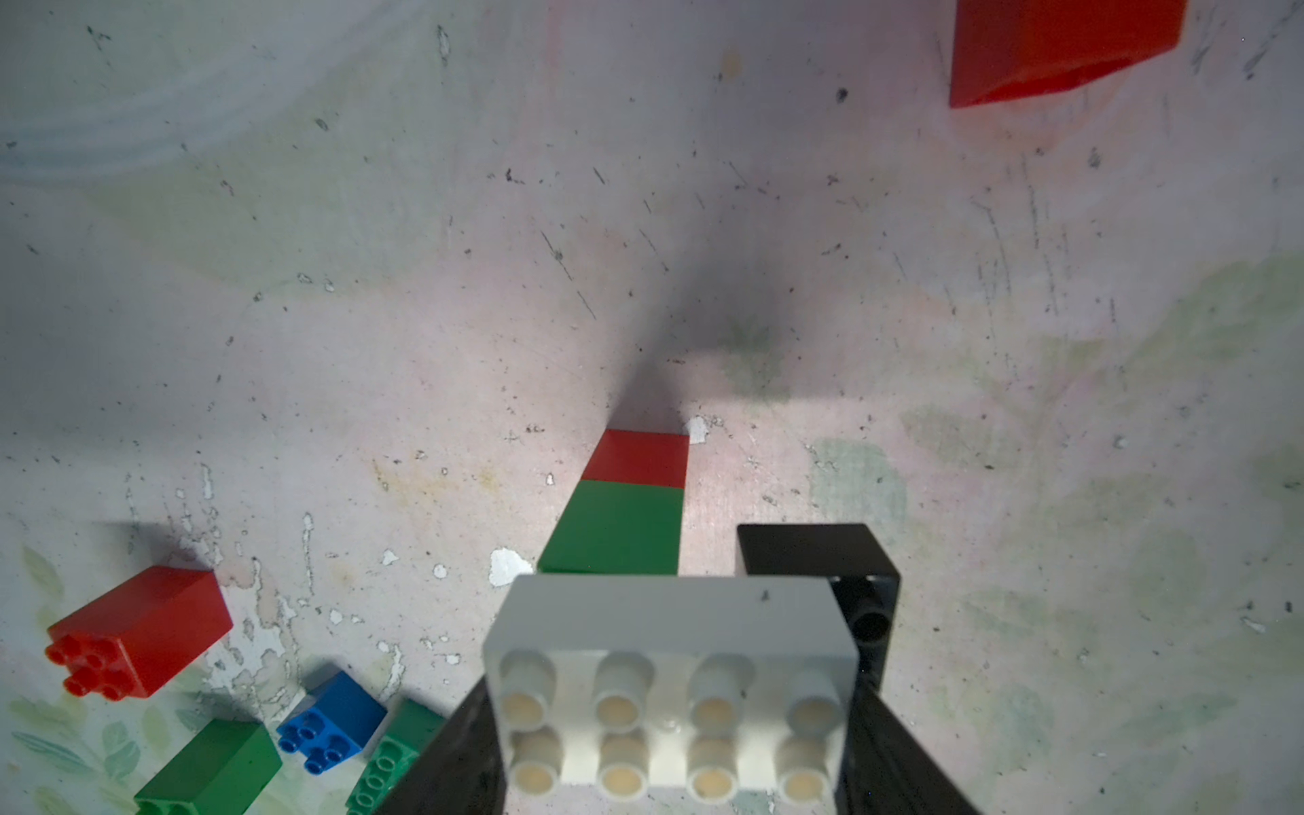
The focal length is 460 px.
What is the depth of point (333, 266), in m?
0.166
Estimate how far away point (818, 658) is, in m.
0.068
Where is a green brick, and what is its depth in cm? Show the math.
Position in the image: (618, 528)
Opposite edges: (556, 526), (679, 535)
Span in the image = √((679 - 556)² + (535 - 526)²) = 123 px
Real span ≈ 3.2 cm
Depth = focal length × real span / span in the image = 460 × 3.2 / 123 = 12.0 cm
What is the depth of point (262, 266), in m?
0.168
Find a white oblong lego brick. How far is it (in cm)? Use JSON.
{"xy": [817, 714], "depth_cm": 7.1}
